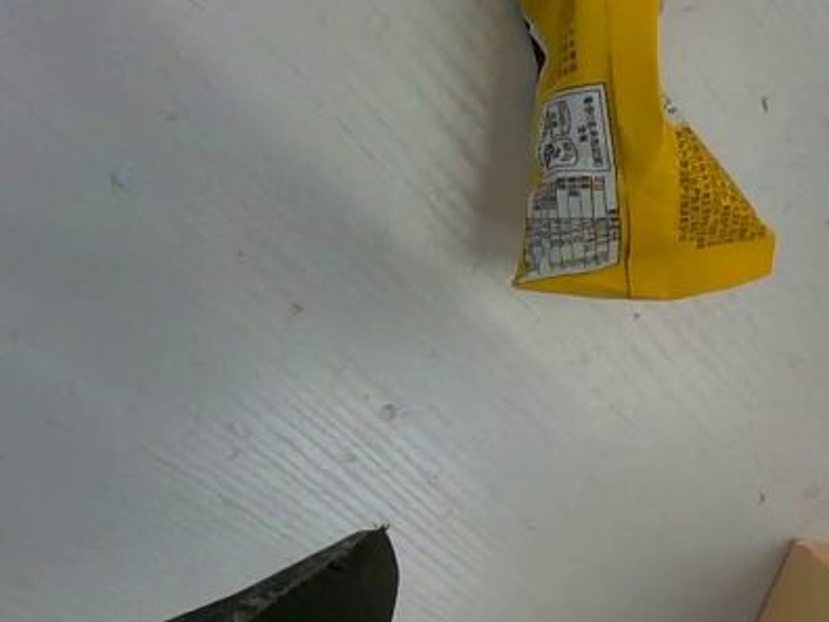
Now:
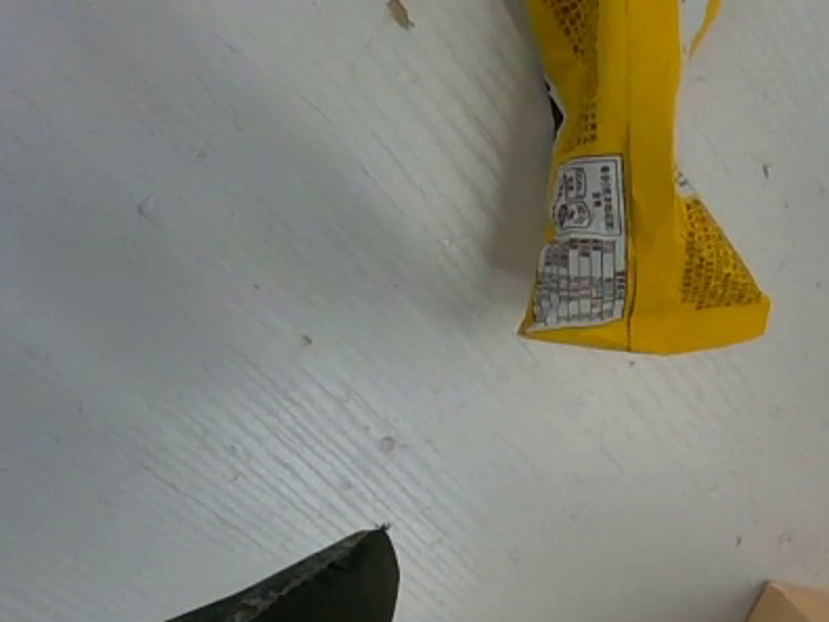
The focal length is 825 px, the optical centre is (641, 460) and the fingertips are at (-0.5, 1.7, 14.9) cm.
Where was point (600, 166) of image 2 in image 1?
[583, 97]
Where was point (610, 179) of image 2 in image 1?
[594, 110]
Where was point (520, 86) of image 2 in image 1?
[498, 27]
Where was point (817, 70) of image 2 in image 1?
out of view
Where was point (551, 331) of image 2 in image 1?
[545, 280]
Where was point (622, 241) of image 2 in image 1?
[612, 177]
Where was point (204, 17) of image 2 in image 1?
out of view
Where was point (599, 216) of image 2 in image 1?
[586, 152]
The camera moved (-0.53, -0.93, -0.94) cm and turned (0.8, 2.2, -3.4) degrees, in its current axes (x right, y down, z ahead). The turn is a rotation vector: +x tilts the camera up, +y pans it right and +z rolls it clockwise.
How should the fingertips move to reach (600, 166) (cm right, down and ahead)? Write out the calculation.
Same point in image 1: (583, 97)
Lens distortion: small
With the camera's turn undone = (583, 97) rotated by (-0.8, -2.2, 3.4) degrees = (573, 106)
Parallax in y = 106 − 166 = -60 px
Pixels from centre = 106 − 460 = -354 px
Depth = (focal length × move down − pixels from centre × move ahead) / parallax = (825 × (-0.93) − (-354) × (-0.94)) / (-60) = (-767.25 − 332.76) / (-60) = -1100.01 / (-60) = 18.3 cm
Right of the camera = (x − centre x) × depth / focal length = (600 − 641) × 18.3 / 825 = -0.9 cm
Down from the camera = (y − centre y) × depth / focal length = (166 − 460) × 18.3 / 825 = -6.5 cm
Offset = (right, down, depth) − fingertips = (-0.9, -6.5, 18.3) − (-0.5, 1.7, 14.9) = (-0.4, -8.2, 3.4) cm
Would the fingertips close on that exact spot? no
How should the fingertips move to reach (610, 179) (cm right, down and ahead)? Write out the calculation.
Same point in image 1: (594, 110)
Lens distortion: small
With the camera's turn undone = (594, 110) rotated by (-0.8, -2.2, 3.4) degrees = (583, 120)
Parallax in y = 120 − 179 = -59 px
Pixels from centre = 120 − 460 = -340 px
Depth = (focal length × move down − pixels from centre × move ahead) / parallax = (825 × (-0.93) − (-340) × (-0.94)) / (-59) = (-767.25 − 319.6) / (-59) = -1086.85 / (-59) = 18.4 cm
Right of the camera = (x − centre x) × depth / focal length = (610 − 641) × 18.4 / 825 = -0.7 cm
Down from the camera = (y − centre y) × depth / focal length = (179 − 460) × 18.4 / 825 = -6.3 cm
Offset = (right, down, depth) − fingertips = (-0.7, -6.3, 18.4) − (-0.5, 1.7, 14.9) = (-0.2, -8.0, 3.5) cm
Would the fingertips close on that exact spot? no
